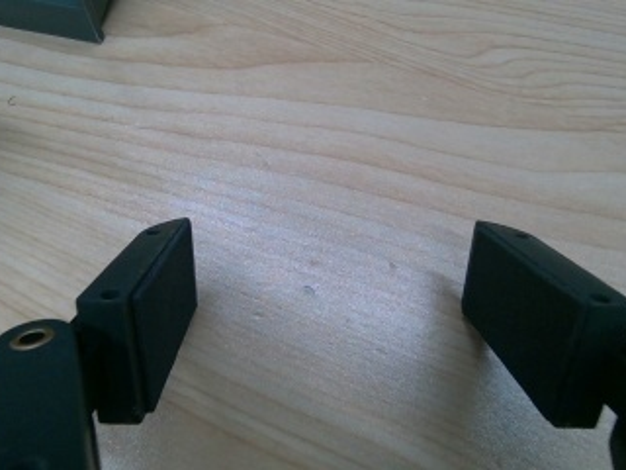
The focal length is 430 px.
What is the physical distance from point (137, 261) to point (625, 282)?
0.389ft

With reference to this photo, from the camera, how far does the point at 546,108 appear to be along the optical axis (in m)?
0.141

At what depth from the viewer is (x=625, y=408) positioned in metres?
0.063

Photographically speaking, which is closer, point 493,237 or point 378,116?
point 493,237

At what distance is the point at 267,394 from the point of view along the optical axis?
0.095 metres

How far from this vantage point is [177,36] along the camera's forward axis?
0.151 meters

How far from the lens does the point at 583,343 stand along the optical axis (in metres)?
0.065

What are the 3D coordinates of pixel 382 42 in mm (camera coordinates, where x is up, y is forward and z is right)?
(69, 153, 25)

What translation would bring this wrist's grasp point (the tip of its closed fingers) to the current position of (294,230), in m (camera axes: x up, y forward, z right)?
(0.008, 0.003, -0.009)

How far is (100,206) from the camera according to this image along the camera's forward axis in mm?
117

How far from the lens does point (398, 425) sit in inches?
3.69

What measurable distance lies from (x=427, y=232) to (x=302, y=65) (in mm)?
73

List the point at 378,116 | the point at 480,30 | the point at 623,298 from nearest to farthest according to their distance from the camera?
the point at 623,298
the point at 378,116
the point at 480,30

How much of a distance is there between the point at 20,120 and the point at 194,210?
0.068m

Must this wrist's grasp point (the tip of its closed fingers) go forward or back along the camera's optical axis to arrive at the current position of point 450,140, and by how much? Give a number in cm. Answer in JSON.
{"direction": "forward", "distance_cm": 2.0}

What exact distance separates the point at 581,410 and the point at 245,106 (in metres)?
0.116

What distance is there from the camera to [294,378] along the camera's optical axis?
0.097m

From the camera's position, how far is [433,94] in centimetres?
14.2

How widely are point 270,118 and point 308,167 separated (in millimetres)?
22

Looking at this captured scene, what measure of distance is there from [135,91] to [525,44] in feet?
0.452

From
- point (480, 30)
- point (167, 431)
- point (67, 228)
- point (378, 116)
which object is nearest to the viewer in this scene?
point (167, 431)

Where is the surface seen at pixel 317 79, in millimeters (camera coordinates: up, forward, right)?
(52, 143, 1)

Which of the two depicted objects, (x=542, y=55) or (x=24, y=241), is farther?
(x=542, y=55)

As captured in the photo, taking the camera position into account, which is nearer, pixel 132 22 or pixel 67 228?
pixel 67 228

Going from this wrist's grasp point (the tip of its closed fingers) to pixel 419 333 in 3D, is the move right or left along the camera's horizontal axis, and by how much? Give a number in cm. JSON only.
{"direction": "right", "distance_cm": 2.2}

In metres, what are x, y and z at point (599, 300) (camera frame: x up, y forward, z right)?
(-0.010, 0.064, 0.042)

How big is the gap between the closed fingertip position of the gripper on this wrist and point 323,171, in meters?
0.028
